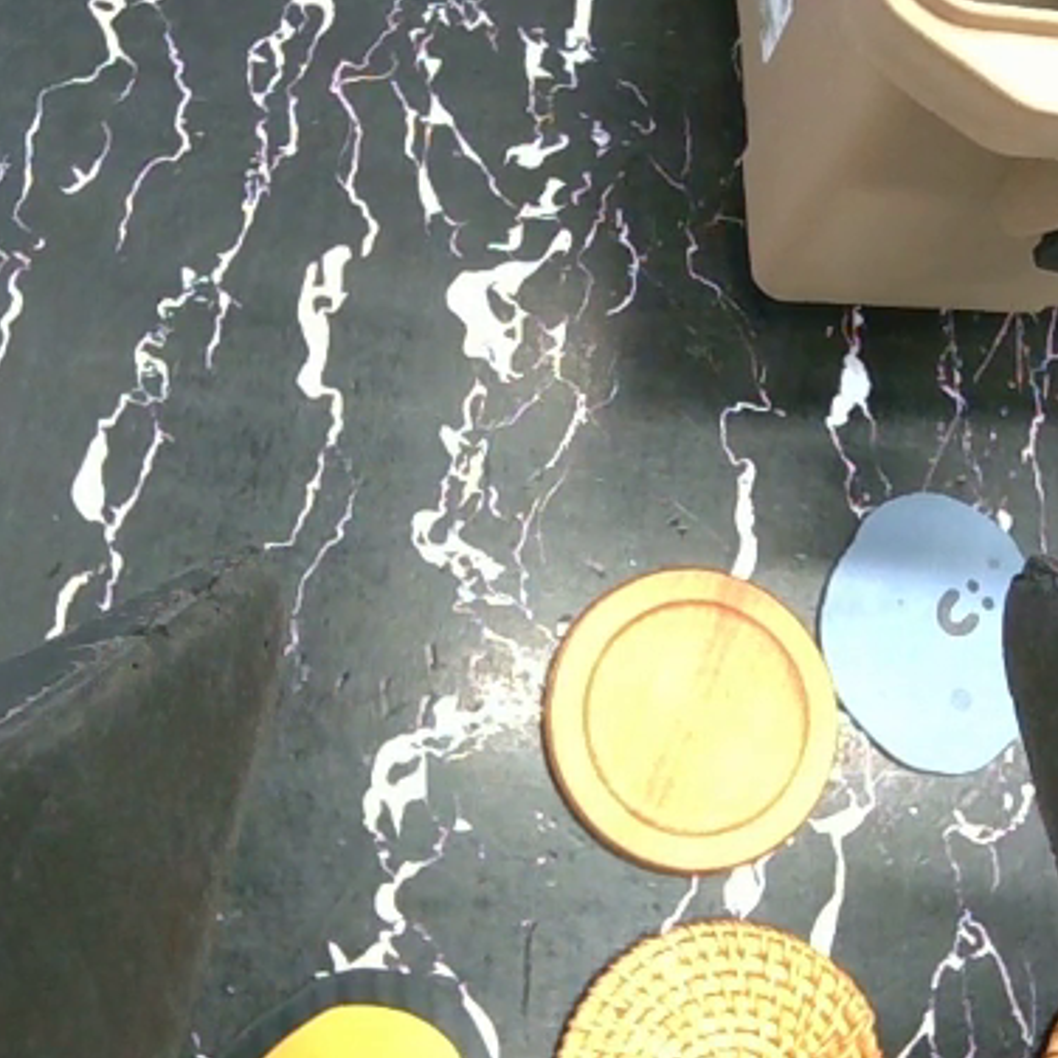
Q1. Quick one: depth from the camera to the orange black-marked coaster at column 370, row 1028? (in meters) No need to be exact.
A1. Its depth is about 0.32 meters.

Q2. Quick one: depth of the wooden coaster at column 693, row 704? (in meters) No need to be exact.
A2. Its depth is about 0.37 meters.

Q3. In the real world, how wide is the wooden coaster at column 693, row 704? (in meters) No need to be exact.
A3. Just about 0.09 meters.

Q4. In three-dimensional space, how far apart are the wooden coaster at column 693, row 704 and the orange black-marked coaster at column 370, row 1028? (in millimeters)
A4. Around 125 millimeters.

